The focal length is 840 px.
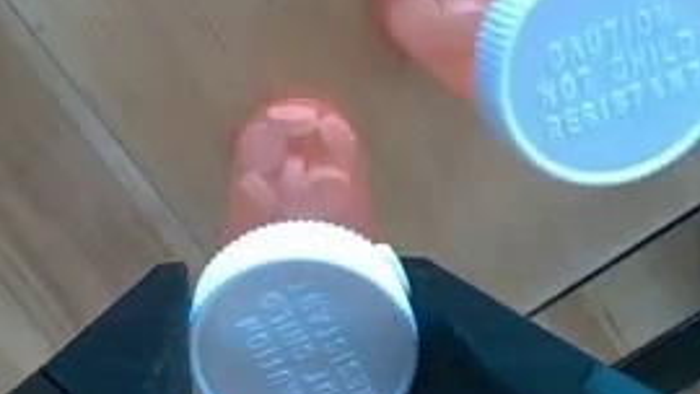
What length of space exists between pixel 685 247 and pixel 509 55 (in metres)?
0.303

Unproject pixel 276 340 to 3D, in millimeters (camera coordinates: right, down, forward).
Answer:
(-8, 16, 93)

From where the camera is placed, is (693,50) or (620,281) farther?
(620,281)

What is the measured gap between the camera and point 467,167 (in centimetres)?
16.2

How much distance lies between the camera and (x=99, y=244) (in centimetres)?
30.4

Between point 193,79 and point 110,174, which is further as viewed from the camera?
point 110,174

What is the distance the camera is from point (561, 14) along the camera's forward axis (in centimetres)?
8.7

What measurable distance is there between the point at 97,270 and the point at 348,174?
0.184 m

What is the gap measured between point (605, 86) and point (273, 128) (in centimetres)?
7.0

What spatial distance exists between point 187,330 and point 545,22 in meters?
0.049

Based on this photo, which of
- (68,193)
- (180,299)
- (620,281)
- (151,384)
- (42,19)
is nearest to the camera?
(151,384)

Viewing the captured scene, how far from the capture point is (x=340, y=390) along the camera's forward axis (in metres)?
0.097

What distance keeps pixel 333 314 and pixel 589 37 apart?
39mm

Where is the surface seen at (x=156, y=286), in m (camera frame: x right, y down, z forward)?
(-0.022, 0.010, 0.094)

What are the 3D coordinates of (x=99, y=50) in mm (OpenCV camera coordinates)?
(-43, -25, 138)

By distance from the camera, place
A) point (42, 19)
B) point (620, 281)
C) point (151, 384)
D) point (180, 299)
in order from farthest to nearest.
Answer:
point (620, 281) → point (42, 19) → point (180, 299) → point (151, 384)

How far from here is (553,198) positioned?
168mm

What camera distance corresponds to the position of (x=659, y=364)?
141 millimetres

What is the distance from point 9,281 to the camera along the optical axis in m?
0.301

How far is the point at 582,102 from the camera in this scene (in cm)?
9.1

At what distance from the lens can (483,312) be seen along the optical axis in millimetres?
92
